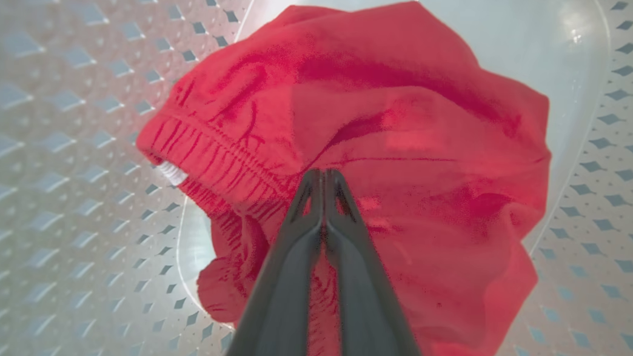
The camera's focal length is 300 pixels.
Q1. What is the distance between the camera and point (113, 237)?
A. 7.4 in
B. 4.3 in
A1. B. 4.3 in

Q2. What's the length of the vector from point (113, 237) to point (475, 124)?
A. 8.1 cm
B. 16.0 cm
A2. B. 16.0 cm

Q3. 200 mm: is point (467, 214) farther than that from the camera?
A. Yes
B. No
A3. B. No

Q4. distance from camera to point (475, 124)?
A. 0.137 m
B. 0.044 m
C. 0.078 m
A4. A. 0.137 m

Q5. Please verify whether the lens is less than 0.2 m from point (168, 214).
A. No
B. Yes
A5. B. Yes

